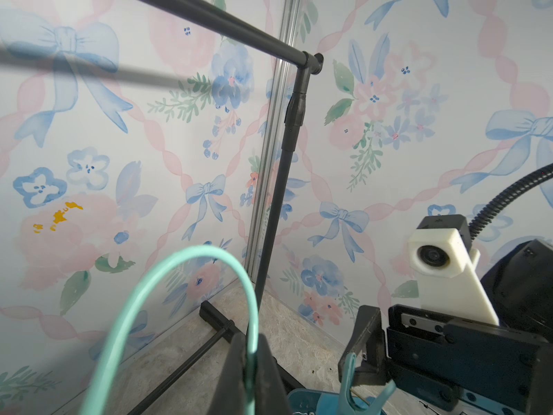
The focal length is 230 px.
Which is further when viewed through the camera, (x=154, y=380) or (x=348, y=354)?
(x=154, y=380)

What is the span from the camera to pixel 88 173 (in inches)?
14.66

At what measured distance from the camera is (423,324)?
0.225 metres

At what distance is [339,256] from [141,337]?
62.4cm

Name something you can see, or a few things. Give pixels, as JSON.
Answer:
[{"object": "thin teal wire hanger", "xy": [174, 258]}]

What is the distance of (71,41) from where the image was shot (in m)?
0.305

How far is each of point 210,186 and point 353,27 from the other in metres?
0.519

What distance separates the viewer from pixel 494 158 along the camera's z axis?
52.6cm

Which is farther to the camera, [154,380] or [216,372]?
[216,372]

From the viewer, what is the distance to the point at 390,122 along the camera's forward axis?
608mm

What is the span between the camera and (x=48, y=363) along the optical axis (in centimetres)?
40.7

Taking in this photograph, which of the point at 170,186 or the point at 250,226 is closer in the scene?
the point at 170,186

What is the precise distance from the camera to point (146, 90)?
0.413 m

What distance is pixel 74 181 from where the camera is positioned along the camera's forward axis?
35.8cm

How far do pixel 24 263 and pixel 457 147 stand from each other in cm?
85.3

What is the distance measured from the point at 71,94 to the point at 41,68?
0.041 meters

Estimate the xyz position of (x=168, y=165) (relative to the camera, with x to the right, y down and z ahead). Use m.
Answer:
(-0.248, -0.090, 0.505)

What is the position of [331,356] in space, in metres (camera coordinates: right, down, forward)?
(0.163, 0.424, 0.724)
